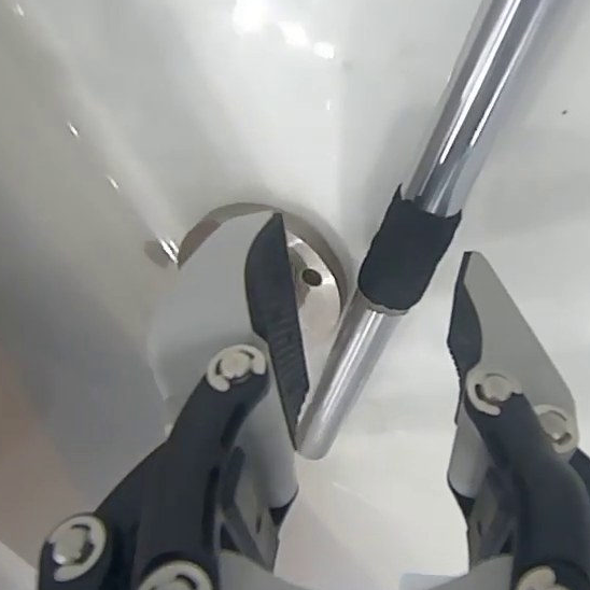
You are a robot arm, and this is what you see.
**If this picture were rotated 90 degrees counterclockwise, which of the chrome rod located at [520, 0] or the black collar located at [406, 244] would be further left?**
the chrome rod

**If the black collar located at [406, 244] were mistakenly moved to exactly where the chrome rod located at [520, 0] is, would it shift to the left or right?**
right

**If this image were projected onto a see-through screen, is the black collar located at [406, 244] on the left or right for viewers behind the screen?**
left

